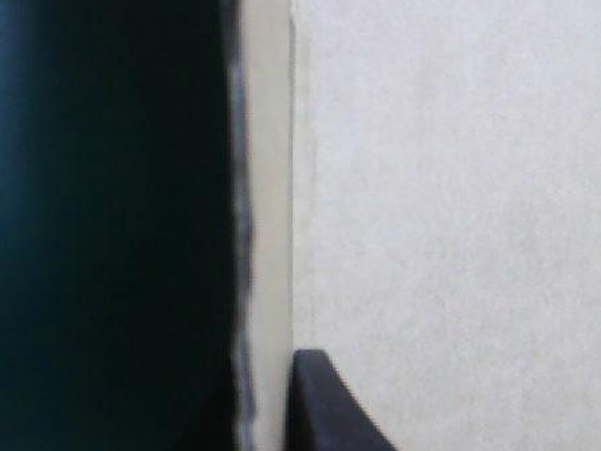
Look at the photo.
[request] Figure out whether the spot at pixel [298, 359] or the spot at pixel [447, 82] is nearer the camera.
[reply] the spot at pixel [298, 359]
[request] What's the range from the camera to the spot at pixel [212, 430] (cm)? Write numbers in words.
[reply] nine centimetres
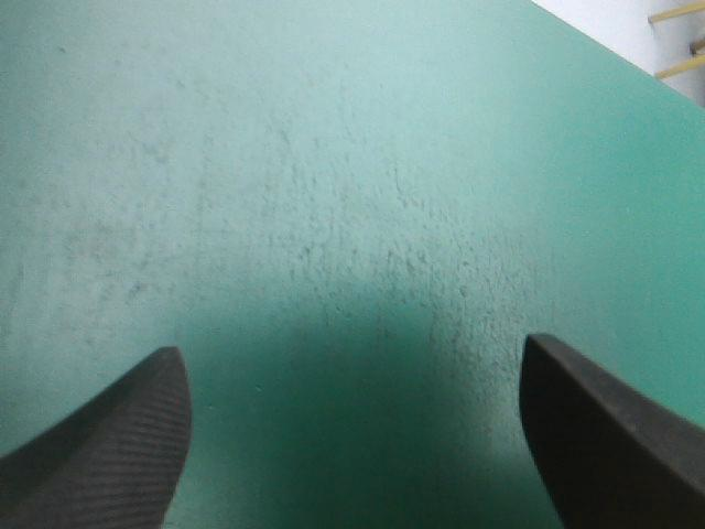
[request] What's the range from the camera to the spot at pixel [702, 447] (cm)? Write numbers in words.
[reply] eight centimetres
